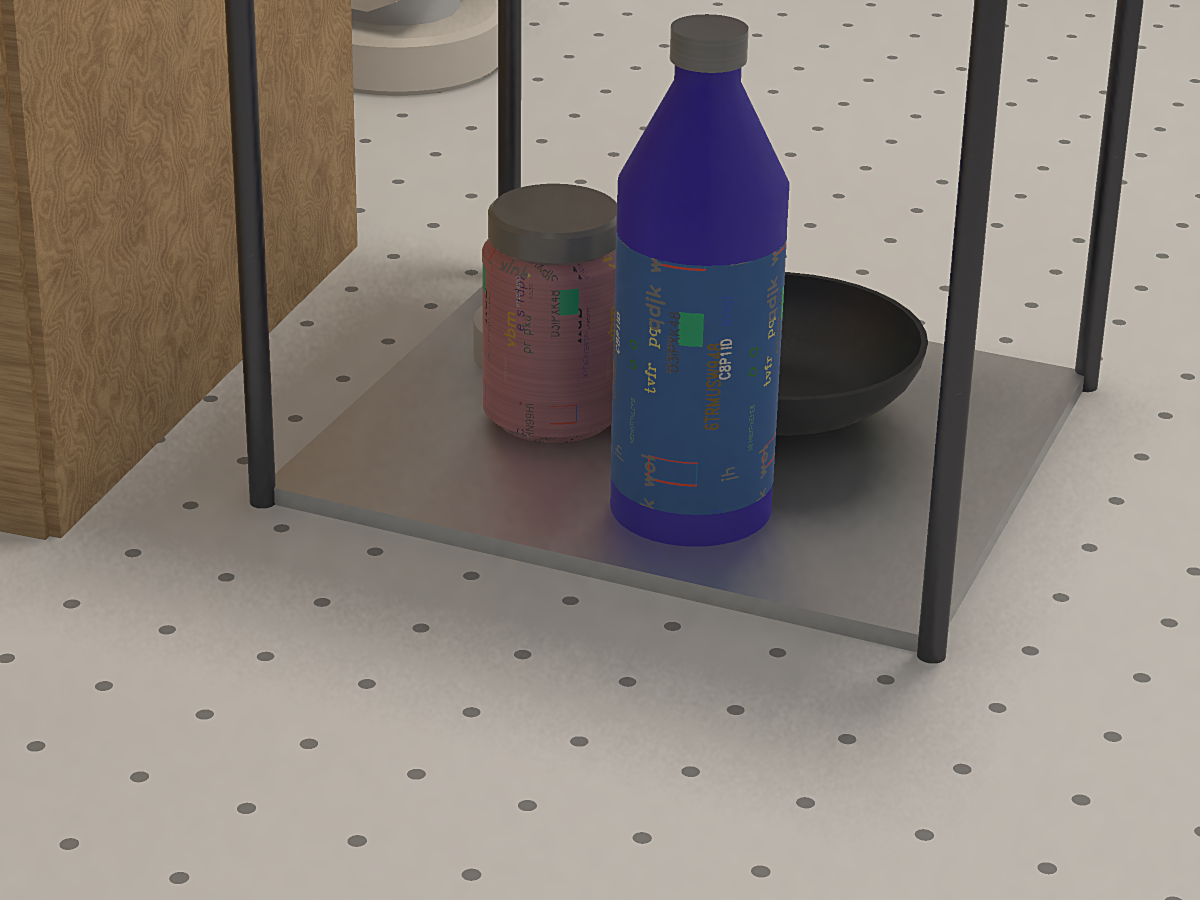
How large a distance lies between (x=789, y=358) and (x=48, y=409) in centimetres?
35.1

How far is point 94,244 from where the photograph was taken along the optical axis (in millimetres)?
1094

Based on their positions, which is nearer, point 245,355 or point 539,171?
point 245,355

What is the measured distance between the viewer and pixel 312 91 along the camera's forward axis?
1286mm

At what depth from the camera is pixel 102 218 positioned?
1098mm

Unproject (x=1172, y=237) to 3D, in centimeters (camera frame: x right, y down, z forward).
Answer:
(30.1, -11.2, 140.5)

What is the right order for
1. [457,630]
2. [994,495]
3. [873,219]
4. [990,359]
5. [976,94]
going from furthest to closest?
[873,219], [990,359], [994,495], [457,630], [976,94]

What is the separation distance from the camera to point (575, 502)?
1127 millimetres

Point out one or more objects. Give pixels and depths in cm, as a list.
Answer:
- bottle [698,303]: 104.4 cm

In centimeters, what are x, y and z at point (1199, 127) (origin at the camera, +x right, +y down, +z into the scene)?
(34.7, -18.6, 154.7)

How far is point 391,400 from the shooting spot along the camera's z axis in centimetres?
120.6

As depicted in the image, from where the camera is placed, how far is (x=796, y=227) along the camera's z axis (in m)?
1.408

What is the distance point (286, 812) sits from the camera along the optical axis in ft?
3.095

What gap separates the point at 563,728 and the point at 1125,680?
21.9cm

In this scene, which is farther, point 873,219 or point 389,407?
point 873,219

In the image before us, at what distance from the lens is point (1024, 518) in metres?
1.138

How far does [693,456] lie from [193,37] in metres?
0.289

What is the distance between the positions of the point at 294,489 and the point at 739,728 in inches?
9.59
